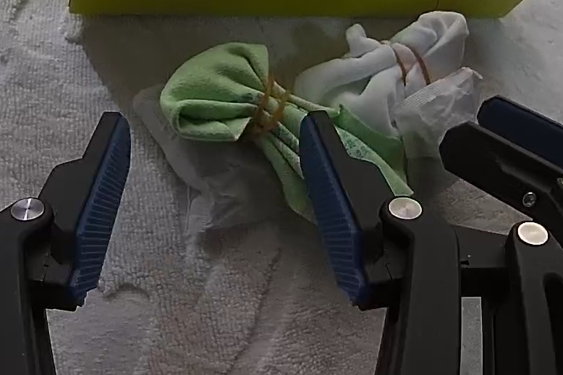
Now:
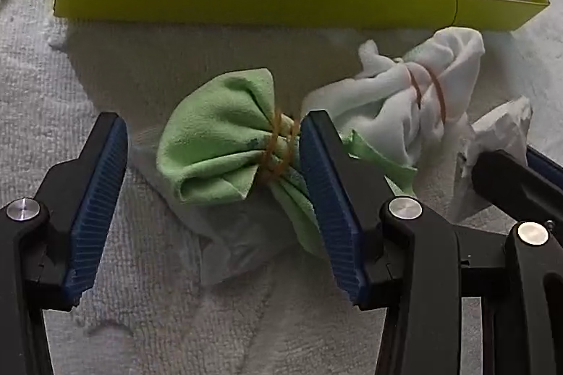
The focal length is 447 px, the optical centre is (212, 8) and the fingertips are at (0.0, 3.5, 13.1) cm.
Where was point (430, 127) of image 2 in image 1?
[415, 102]
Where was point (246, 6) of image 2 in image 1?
out of view
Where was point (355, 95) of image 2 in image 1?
[343, 74]
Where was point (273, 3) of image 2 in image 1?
out of view
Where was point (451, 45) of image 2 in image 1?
[435, 27]
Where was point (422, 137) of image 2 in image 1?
[407, 110]
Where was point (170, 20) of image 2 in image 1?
[174, 12]
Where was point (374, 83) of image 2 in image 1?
[361, 62]
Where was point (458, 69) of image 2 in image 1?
[442, 49]
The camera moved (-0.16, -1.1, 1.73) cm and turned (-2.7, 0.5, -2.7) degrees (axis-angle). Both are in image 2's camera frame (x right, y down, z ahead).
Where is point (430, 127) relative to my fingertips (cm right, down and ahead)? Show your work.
Same point in image 1: (415, 102)
Lens distortion: too large to triangulate
Estimated depth: about 14.4 cm
Right of the camera: about 7.9 cm
Down from the camera: about 4.3 cm
Offset = (right, down, depth) - fingertips = (7.9, 4.3, 14.4) - (0.0, 3.5, 13.1) = (7.9, 0.8, 1.3) cm
If I closed now, would that point be between the fingertips? no
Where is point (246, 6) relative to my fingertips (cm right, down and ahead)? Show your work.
Same point in image 1: out of view, so can't triangulate
Estimated depth: about 15.4 cm
Right of the camera = (x - centre x) * depth / focal length = (246 - 212) * 15.4 / 447 = 1.2 cm
Down from the camera = (y - centre y) * depth / focal length = (6 - 8) * 15.4 / 447 = -0.1 cm
Offset = (right, down, depth) - fingertips = (1.2, -0.1, 15.4) - (0.0, 3.5, 13.1) = (1.2, -3.6, 2.3) cm
If I closed now, would that point be between the fingertips? no
